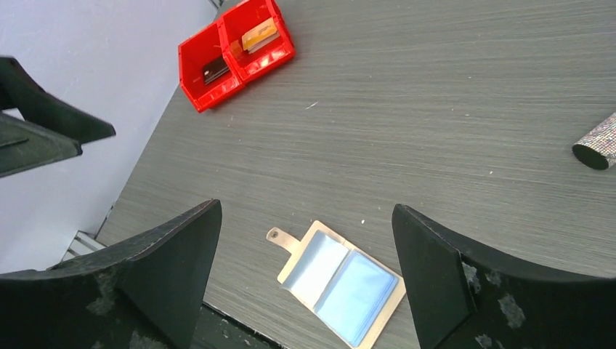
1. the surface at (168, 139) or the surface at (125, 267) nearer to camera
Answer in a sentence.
The surface at (125, 267) is the nearer one.
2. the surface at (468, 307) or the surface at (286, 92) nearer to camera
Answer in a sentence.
The surface at (468, 307) is the nearer one.
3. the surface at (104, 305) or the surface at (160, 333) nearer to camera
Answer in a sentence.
The surface at (104, 305) is the nearer one.
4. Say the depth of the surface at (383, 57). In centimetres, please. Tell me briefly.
Close to 53.9 centimeters.
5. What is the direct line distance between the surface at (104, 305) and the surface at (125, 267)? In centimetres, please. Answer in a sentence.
That's roughly 1.0 centimeters.
